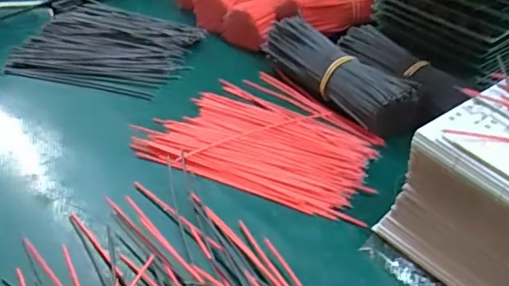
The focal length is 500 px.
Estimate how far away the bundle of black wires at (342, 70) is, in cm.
35.1
